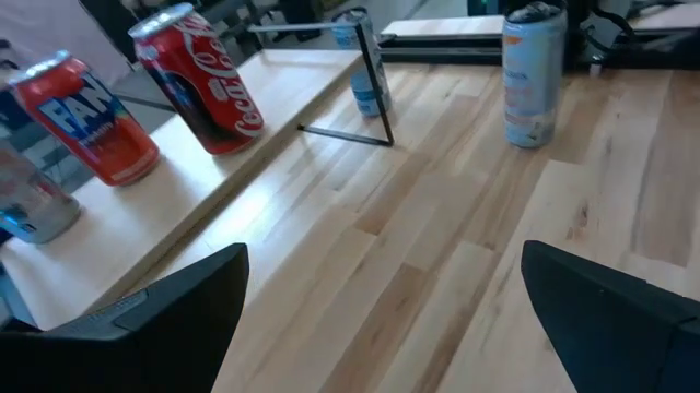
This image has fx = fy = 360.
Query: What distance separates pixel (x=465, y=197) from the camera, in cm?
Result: ~41.5cm.
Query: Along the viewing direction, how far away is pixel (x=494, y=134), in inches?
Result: ~18.6in.
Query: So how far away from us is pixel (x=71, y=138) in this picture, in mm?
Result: ~318mm.
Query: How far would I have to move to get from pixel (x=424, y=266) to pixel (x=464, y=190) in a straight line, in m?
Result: ~0.113m.
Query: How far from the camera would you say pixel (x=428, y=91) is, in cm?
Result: ~59.6cm.
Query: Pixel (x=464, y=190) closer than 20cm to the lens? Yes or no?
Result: No.
